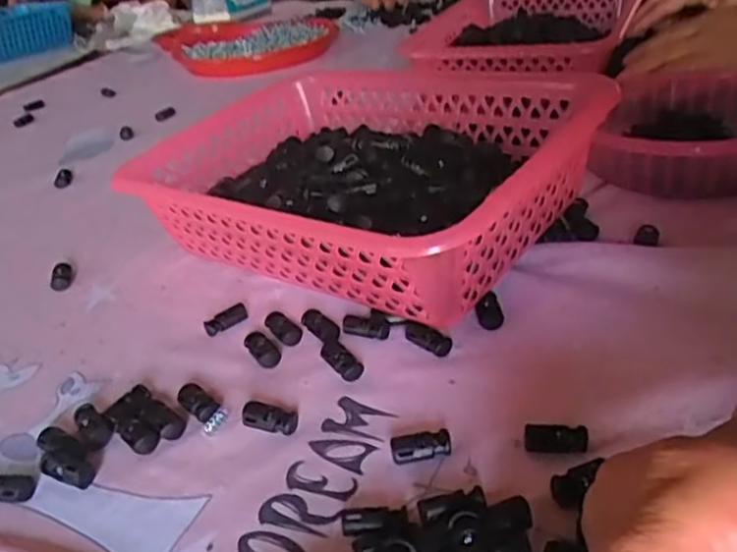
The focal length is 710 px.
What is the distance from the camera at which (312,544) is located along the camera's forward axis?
0.29 meters

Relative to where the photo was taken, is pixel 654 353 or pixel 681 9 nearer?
pixel 654 353

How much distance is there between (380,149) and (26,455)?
274 mm

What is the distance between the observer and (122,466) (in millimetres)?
344

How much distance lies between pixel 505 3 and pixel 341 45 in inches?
10.97

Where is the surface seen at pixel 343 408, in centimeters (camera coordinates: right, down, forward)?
(-1.3, 6.8, 36.3)

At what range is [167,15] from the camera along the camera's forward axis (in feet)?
4.28

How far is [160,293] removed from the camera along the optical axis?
48.5cm

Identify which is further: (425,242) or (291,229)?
(291,229)

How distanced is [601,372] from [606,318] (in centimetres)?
4.8

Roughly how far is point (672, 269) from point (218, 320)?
0.27 m

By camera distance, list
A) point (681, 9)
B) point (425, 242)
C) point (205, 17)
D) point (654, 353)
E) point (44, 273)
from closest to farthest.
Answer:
point (425, 242) < point (654, 353) < point (44, 273) < point (681, 9) < point (205, 17)

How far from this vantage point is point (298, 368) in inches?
15.50

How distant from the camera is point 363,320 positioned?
41.1cm

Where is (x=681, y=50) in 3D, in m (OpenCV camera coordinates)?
(0.266, -0.192, 0.601)

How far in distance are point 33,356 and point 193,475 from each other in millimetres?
168

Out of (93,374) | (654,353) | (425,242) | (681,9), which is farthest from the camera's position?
(681,9)

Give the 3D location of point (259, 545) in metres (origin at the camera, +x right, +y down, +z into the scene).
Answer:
(-0.046, 0.113, 0.297)

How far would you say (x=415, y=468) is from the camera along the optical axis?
32.0 cm

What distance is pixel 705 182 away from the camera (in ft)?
1.59

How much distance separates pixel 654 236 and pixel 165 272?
0.33 metres

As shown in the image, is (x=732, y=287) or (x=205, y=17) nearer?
(x=732, y=287)

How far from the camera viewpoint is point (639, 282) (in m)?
0.41
